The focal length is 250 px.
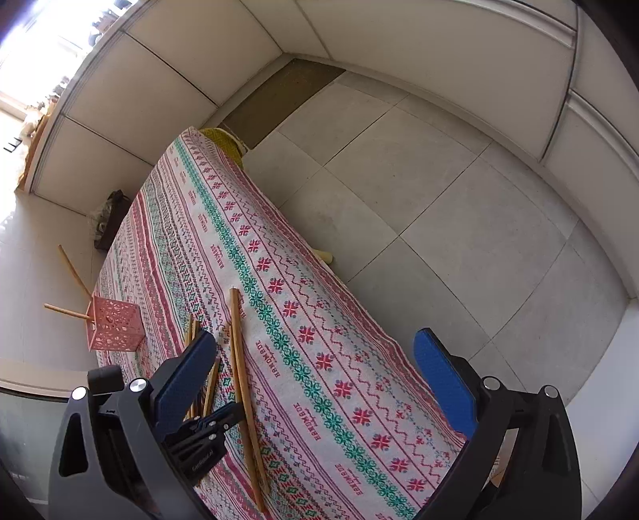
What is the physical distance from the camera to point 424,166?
0.522 meters

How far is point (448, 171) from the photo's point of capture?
1.615 feet

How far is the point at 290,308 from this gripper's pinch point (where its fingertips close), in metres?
0.098

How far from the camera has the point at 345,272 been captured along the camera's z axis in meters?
0.554

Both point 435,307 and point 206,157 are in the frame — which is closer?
point 206,157

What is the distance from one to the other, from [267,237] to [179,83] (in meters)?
0.981

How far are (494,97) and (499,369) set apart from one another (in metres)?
0.540

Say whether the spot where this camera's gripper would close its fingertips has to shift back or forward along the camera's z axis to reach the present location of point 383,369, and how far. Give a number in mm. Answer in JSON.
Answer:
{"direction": "forward", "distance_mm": 58}

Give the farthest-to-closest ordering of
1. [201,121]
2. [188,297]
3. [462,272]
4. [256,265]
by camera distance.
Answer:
[201,121], [462,272], [188,297], [256,265]

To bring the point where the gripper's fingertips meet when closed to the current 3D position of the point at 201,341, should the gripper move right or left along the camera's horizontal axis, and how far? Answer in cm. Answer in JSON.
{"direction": "left", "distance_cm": 4.9}

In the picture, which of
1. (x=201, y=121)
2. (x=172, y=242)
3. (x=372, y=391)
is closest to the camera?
(x=372, y=391)

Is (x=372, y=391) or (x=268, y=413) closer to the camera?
(x=372, y=391)

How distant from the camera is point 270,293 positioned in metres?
0.237

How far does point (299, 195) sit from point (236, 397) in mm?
553

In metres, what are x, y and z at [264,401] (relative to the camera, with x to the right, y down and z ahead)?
(-0.050, 0.135, 0.214)

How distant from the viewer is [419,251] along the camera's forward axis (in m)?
0.489

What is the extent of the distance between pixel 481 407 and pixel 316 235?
22.37 inches

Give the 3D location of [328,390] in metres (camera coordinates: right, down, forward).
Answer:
(0.011, 0.105, 0.188)

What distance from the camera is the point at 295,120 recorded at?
2.486ft

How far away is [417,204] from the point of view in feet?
1.680

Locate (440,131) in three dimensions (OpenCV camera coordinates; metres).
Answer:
(0.330, -0.351, 0.518)

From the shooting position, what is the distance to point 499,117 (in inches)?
12.99

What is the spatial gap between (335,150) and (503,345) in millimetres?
646

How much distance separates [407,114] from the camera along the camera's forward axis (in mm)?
571

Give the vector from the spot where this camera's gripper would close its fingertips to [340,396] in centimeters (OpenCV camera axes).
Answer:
(2.0, 7.1, 5.3)

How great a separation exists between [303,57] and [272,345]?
1151 millimetres

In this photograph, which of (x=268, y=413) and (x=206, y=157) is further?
(x=206, y=157)
